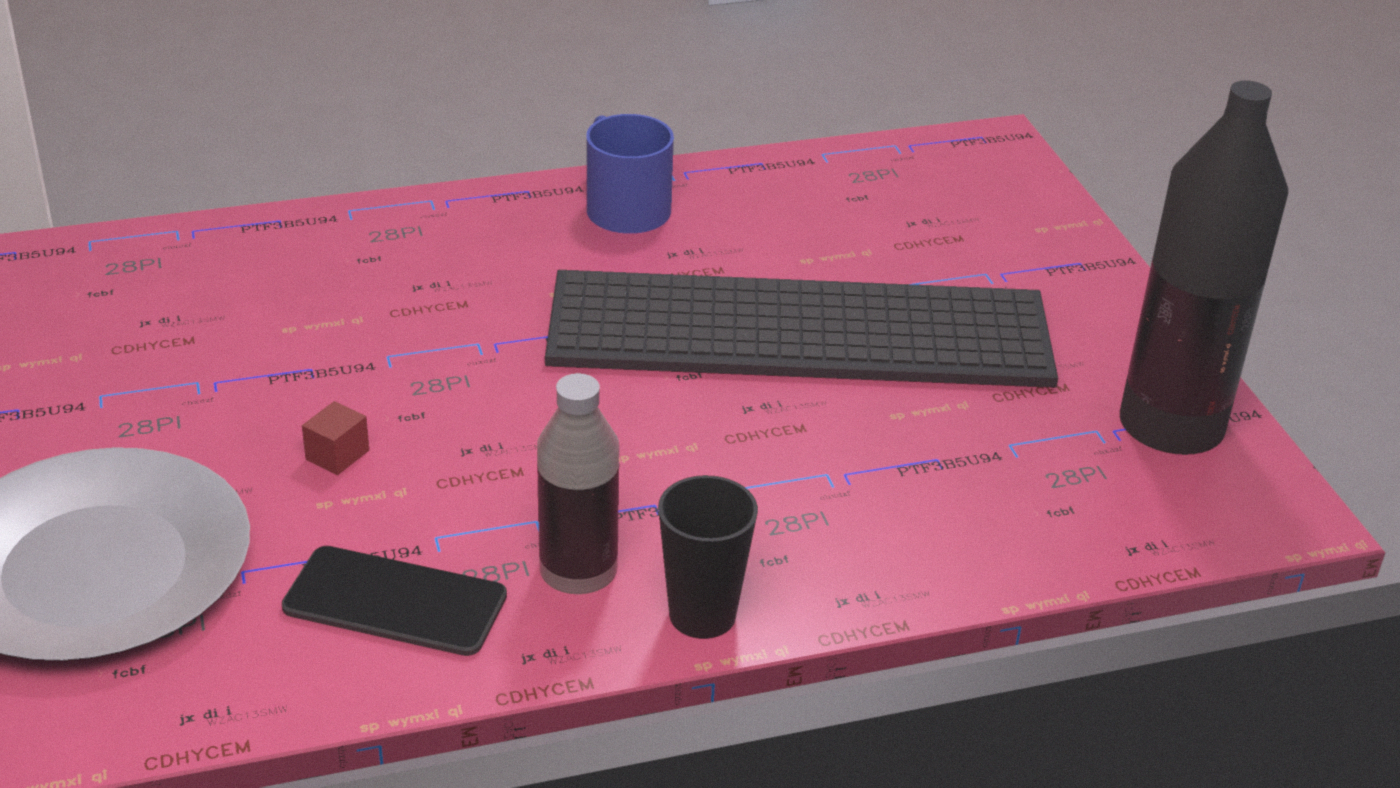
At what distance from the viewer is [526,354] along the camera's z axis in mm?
1646

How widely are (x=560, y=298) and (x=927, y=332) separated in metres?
0.321

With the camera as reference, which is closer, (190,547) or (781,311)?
(190,547)

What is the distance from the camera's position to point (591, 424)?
1.340m

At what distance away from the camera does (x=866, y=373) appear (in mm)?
1628

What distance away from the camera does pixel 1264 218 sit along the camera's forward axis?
1.436 meters

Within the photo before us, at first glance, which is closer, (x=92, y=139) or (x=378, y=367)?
(x=378, y=367)

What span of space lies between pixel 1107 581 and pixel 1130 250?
46.4 cm

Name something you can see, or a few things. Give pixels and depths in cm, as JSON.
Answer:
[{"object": "phone", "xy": [395, 600], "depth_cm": 139.2}, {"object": "mug", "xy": [626, 180], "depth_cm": 176.4}]

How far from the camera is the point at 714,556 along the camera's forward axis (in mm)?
1323

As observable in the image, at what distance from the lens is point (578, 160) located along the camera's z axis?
3685 millimetres

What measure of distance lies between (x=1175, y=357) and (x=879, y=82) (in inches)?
99.62

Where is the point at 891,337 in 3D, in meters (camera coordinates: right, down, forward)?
(0.165, -0.049, 1.655)

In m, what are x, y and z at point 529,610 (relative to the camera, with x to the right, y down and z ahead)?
(-0.124, 0.157, 1.401)

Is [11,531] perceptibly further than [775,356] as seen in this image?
No

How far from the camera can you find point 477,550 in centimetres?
144.9

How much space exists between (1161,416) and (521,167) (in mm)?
2265

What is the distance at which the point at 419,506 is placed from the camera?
1486mm
